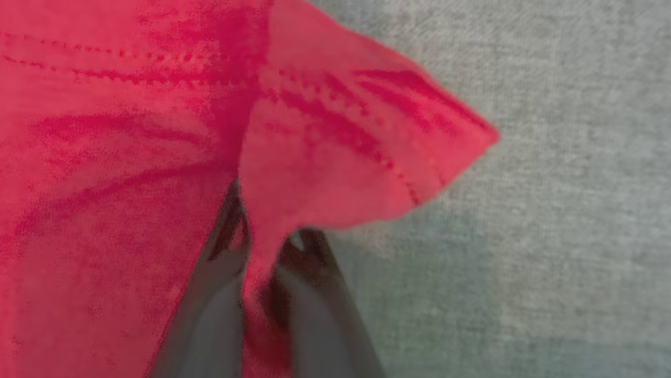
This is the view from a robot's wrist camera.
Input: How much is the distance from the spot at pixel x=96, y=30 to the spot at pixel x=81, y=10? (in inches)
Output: approximately 0.2 in
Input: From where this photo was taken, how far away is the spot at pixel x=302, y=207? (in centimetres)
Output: approximately 8.7 cm
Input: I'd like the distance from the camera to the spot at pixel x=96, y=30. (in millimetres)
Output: approximately 82 mm
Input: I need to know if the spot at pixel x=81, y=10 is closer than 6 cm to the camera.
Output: no
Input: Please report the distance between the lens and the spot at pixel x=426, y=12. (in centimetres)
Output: approximately 9.0 cm
